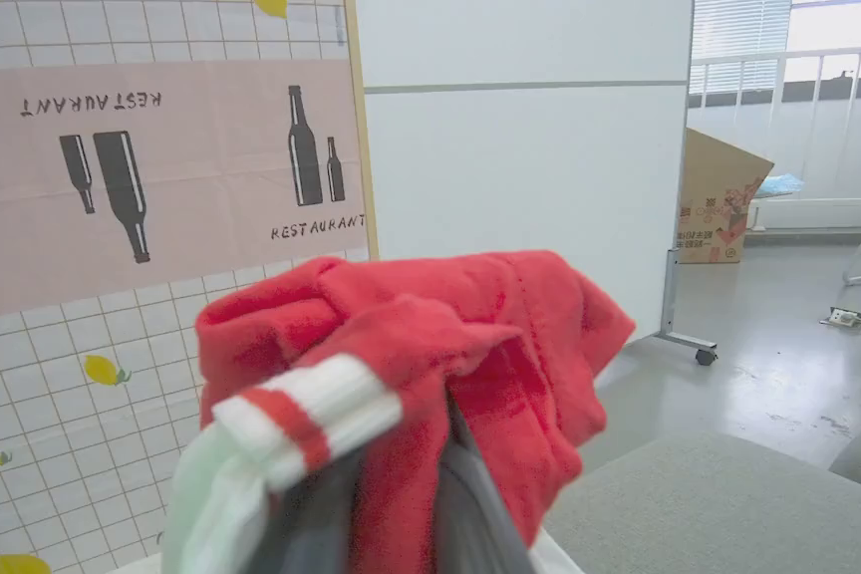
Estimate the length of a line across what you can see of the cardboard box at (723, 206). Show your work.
Actual size ≈ 52.5 cm
Edges: (718, 262), (729, 144)
Size in pixels = √((729 - 718)² + (262 - 144)²) = 119 px
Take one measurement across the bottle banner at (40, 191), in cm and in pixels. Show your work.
Actual size ≈ 30.7 cm
Edges: (29, 68), (50, 303)
Size in pixels = √((50 - 29)² + (303 - 68)²) = 236 px
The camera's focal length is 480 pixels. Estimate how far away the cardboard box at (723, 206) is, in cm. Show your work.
Depth = focal length × actual size / size in pixels = 480 × 52.5 / 119 = 211.8 cm
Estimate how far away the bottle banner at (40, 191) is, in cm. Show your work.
Depth = focal length × actual size / size in pixels = 480 × 30.7 / 236 = 62.4 cm
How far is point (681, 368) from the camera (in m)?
1.650
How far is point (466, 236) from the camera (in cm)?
115.9
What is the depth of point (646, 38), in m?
1.097
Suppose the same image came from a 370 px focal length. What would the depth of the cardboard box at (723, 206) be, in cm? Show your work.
Depth = focal length × actual size / size in pixels = 370 × 52.5 / 119 = 163.2 cm
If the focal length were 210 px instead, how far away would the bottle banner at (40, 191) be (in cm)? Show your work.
Depth = focal length × actual size / size in pixels = 210 × 30.7 / 236 = 27.3 cm
